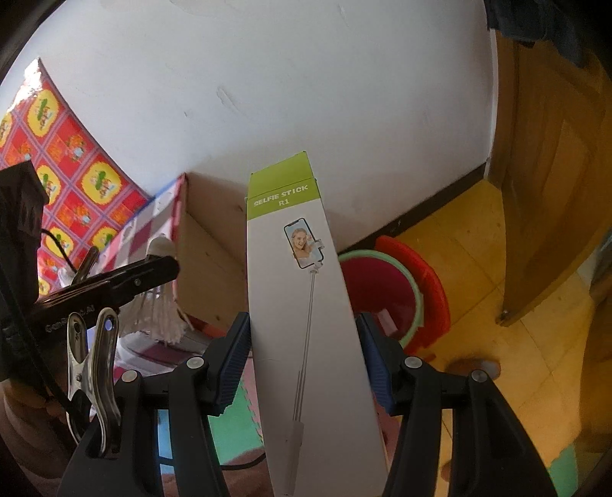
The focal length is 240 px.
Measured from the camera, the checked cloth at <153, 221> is 40.6 centimeters away.
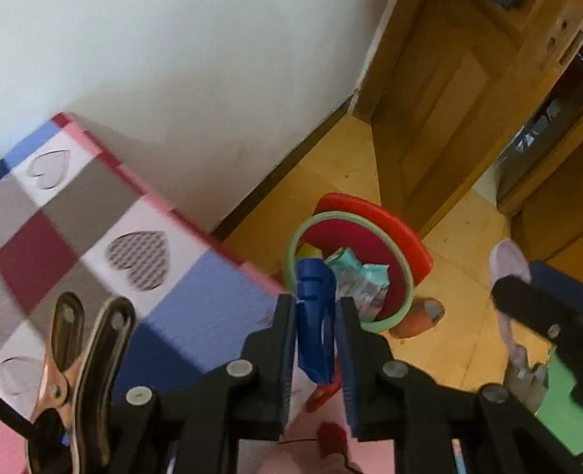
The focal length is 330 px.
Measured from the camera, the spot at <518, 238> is 123.6 centimeters away.
